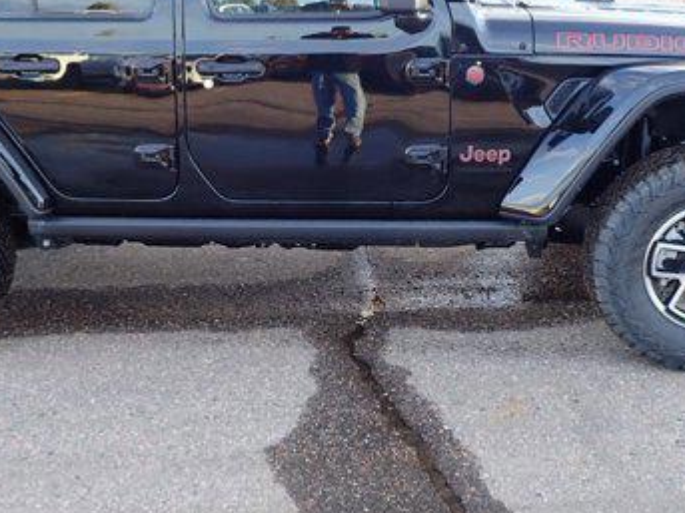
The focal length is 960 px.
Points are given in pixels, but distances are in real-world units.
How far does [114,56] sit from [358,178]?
3.60 ft

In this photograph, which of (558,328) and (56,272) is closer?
(558,328)

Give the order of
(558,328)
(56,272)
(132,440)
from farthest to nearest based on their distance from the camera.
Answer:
(56,272)
(558,328)
(132,440)

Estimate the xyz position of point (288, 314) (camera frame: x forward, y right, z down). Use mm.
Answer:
(4505, -253, 267)

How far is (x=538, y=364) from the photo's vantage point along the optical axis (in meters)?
3.96

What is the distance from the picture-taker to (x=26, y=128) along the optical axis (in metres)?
3.83

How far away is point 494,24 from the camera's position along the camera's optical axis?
3.78 m

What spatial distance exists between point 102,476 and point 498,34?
7.20 feet

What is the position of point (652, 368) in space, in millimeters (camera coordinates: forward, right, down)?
(3937, 1231, 439)

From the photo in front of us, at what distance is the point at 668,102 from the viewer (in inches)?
157

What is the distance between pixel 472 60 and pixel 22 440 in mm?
2177

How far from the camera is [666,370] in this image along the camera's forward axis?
3.91 m

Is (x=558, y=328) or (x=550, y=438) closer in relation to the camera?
(x=550, y=438)

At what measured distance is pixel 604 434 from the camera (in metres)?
3.40

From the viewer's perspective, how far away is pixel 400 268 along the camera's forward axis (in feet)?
17.1

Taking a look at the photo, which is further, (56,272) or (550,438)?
(56,272)

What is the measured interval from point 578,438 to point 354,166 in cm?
133

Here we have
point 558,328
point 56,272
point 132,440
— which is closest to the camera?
point 132,440

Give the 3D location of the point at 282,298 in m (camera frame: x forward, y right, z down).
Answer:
(4.72, -0.30, 0.20)

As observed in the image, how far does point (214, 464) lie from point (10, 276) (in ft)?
5.07

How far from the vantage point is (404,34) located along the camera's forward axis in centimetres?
372

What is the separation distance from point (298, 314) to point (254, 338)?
36cm

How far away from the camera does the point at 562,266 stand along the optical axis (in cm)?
527
